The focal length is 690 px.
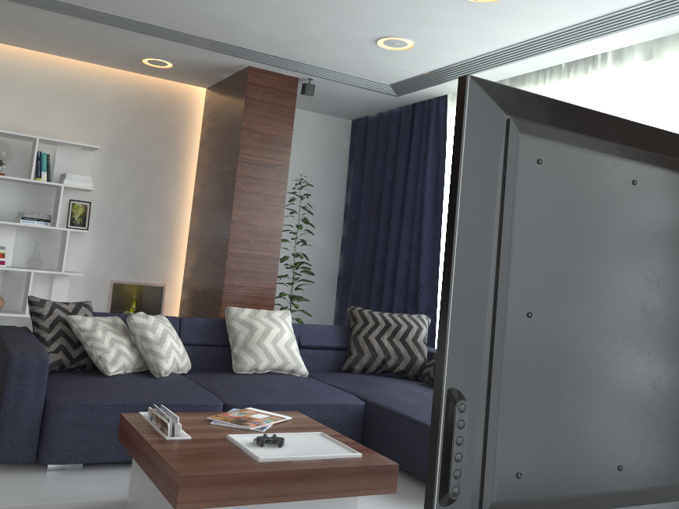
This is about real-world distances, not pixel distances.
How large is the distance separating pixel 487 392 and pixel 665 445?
370 mm

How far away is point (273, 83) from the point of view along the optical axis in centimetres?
555

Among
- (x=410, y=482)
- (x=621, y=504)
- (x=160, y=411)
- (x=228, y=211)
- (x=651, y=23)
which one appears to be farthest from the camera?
(x=228, y=211)

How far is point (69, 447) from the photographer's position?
308 centimetres

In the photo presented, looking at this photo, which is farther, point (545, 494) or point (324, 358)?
point (324, 358)

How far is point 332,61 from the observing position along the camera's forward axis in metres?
5.13

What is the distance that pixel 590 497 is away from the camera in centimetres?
103

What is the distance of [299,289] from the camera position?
246 inches

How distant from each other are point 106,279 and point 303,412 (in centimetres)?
312

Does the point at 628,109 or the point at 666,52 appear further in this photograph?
the point at 628,109

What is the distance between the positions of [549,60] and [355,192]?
2.72 m

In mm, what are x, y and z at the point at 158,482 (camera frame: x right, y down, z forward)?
(-586, 733, 2292)

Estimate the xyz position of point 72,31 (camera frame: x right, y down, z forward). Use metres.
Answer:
(-1.99, -1.66, 4.95)

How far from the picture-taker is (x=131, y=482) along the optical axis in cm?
283

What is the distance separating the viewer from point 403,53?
4773mm

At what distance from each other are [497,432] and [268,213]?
15.5 ft

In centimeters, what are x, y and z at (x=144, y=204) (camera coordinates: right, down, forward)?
(-178, -45, 622)

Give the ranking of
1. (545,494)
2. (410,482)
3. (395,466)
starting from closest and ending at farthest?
(545,494) < (395,466) < (410,482)

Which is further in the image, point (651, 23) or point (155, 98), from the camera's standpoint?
point (155, 98)

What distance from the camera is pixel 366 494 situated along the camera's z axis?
2459mm

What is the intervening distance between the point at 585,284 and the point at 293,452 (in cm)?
170

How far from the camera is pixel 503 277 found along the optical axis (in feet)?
3.10

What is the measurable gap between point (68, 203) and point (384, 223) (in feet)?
9.26
